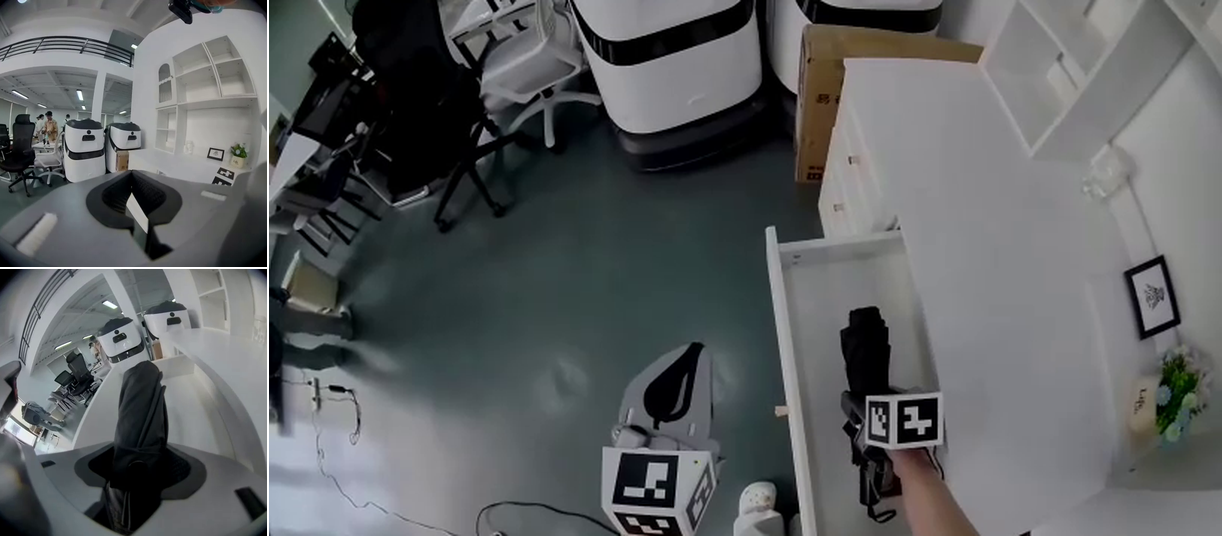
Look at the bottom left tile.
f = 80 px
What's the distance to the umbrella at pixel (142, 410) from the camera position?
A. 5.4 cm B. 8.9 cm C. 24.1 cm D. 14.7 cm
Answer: B. 8.9 cm
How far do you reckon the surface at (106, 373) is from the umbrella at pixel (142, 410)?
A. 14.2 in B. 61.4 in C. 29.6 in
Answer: B. 61.4 in
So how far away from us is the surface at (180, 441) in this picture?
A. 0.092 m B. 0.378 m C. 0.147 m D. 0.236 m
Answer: C. 0.147 m
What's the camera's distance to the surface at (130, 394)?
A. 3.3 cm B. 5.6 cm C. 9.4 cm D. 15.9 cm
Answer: C. 9.4 cm
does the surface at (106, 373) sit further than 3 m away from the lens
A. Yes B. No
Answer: B. No
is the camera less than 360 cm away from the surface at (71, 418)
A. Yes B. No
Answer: A. Yes
